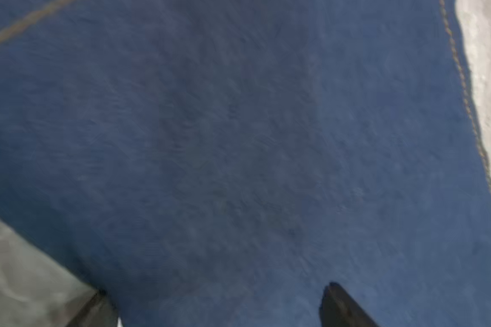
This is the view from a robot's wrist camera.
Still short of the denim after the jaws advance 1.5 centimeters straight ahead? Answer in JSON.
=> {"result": true}
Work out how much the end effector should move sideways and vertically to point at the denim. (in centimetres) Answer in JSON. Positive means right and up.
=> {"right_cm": 0.2, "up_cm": 4.4}
